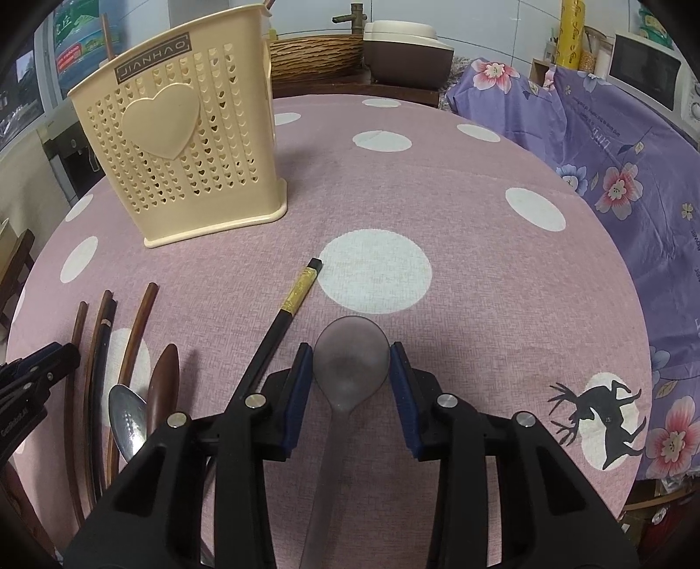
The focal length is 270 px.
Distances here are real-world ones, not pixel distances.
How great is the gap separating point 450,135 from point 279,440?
0.386m

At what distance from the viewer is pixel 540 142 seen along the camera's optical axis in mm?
502

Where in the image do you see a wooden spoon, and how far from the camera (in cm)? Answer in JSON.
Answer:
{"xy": [163, 381], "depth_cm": 9.7}

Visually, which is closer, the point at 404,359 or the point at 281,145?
the point at 404,359

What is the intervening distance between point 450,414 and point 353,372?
0.155ft

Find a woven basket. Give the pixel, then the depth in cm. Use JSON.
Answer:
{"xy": [315, 52], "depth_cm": 51.2}

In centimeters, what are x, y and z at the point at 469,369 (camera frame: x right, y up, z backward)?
(6.0, -4.4, -12.3)

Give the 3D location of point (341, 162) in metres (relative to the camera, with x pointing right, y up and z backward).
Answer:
(-0.010, 0.121, -0.251)

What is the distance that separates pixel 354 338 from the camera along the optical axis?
4.36 inches

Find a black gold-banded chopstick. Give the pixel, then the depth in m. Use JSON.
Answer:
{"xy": [302, 288], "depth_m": 0.149}

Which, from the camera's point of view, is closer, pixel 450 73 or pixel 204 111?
pixel 204 111

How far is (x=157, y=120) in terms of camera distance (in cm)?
10.8

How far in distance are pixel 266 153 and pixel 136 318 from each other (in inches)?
5.47

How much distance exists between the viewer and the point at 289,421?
0.230 ft

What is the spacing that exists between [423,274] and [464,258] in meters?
0.035

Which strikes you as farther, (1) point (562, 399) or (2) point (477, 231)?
(2) point (477, 231)

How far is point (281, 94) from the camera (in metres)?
0.568

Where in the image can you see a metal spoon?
(127,415)

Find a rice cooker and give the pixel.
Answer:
(406, 47)

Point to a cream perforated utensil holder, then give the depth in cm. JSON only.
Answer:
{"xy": [174, 145], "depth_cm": 12.6}

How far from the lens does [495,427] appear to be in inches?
2.54

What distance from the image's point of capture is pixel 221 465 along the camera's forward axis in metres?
0.047

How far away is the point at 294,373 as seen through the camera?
0.299 feet
